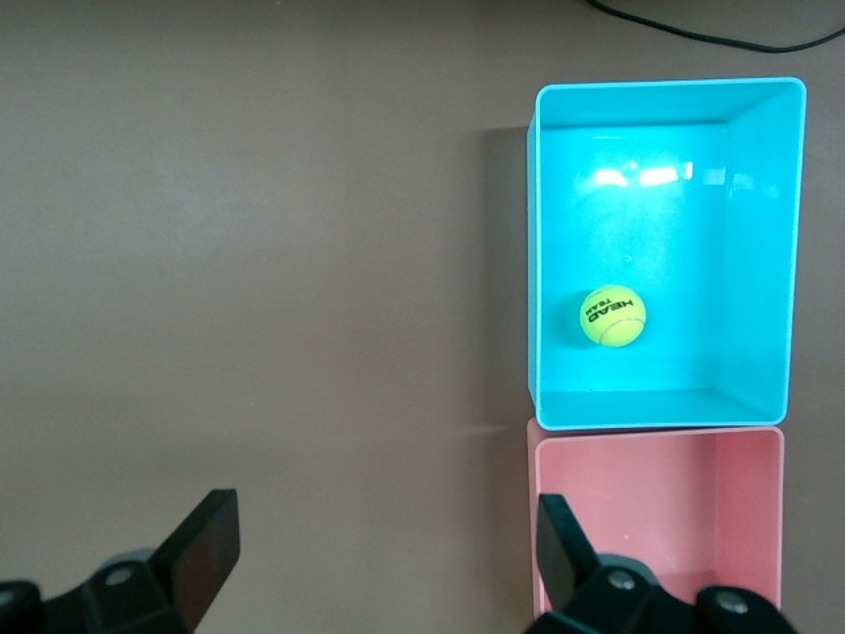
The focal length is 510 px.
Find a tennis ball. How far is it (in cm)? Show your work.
Pixel: (611, 309)
Endpoints: (580, 316), (644, 316)
Size in the image = 644 - 580 = 64 px
Physical size ~ 6.3 cm
Distance from the camera = focal length * physical size / size in the image = 510 * 6.3 / 64 = 50.2 cm
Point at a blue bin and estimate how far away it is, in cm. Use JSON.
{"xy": [664, 184], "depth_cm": 56.3}
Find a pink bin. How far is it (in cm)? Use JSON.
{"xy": [688, 502], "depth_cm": 59.8}
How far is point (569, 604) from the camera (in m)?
0.099
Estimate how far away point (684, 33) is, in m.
0.543
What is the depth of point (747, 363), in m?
0.535
